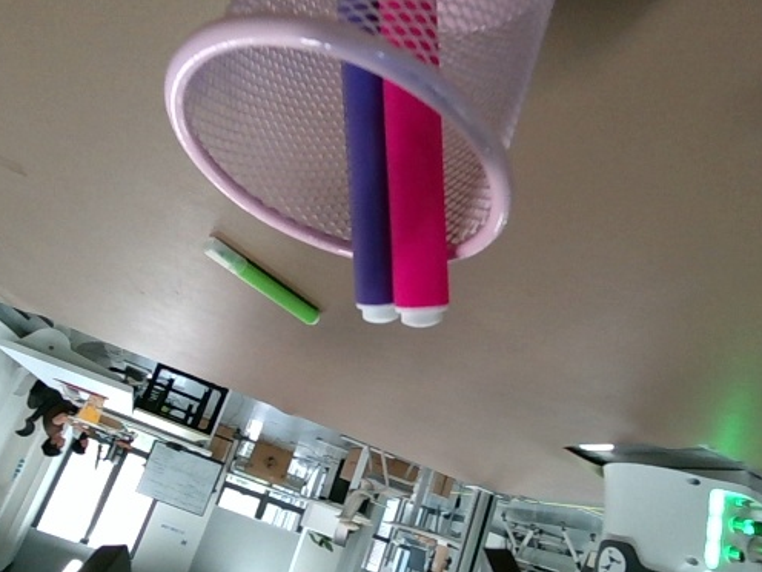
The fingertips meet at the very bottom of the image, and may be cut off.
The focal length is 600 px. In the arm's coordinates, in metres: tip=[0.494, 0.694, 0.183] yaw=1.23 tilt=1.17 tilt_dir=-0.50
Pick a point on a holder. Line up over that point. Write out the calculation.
Holder: pixel (274, 145)
Where the gripper would land: (490, 49)
Offset right in the picture ~ -0.051 m
Offset up in the picture ~ 0.023 m (measured parallel to the ground, though from here the point appears below the landing spot)
Picture right, in the arm's axes = (cos(yaw), sin(yaw)) = (cos(1.23), sin(1.23)) = (0.334, 0.942)
Picture up, in the arm's axes = (-sin(yaw), cos(yaw)) = (-0.942, 0.334)
Move = offset right * picture right + offset up * picture up = -0.051 * (0.334, 0.942) + 0.023 * (-0.942, 0.334) = (-0.039, -0.040) m
New position = tip + move = (0.494, 0.694) + (-0.039, -0.040) = (0.455, 0.654) m
Length of the move = sqrt((-0.039)**2 + (-0.040)**2) = 0.056 m
Already lined up (within 0.02 m)? 0.056 >= 0.02, so no
